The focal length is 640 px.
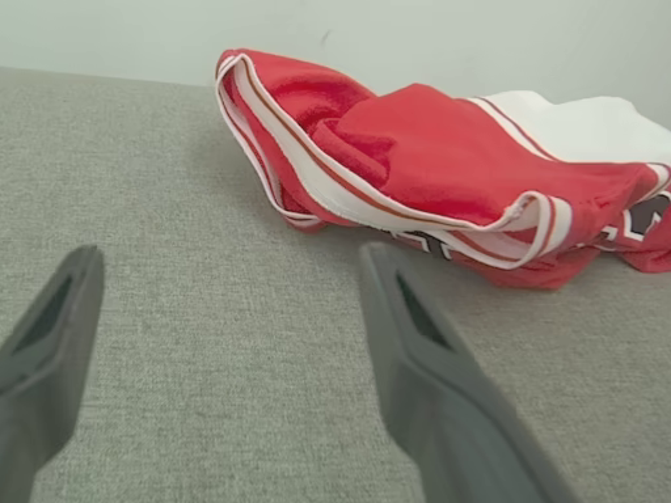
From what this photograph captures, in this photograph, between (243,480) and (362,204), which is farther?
(362,204)

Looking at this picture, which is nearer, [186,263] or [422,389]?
[422,389]

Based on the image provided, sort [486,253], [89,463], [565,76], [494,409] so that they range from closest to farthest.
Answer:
[494,409] → [89,463] → [486,253] → [565,76]

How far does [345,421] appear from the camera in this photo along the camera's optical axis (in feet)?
0.729

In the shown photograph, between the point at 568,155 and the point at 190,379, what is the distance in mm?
211

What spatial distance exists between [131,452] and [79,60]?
0.562 metres

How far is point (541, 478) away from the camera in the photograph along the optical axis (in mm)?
72

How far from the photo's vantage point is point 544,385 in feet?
0.860

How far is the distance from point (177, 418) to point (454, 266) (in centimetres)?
15.5

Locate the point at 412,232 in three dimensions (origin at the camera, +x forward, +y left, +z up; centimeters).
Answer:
(26.4, -3.0, 0.8)

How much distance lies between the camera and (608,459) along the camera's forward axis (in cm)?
24.4

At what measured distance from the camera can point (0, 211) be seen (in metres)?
0.259

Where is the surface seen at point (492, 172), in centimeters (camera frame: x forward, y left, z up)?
(26.9, -6.1, 3.2)

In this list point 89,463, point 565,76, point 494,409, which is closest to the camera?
point 494,409

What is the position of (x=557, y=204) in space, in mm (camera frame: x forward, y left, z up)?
(242, -78, 17)

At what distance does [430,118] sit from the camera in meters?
0.300

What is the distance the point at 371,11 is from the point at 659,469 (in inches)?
22.38

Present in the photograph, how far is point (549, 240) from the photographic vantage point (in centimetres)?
24.6

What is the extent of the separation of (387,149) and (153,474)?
160 mm

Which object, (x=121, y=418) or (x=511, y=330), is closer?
(x=121, y=418)

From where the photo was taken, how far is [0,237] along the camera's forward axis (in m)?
0.245

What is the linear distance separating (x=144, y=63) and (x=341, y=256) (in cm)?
46.9

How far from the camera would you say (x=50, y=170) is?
0.969ft
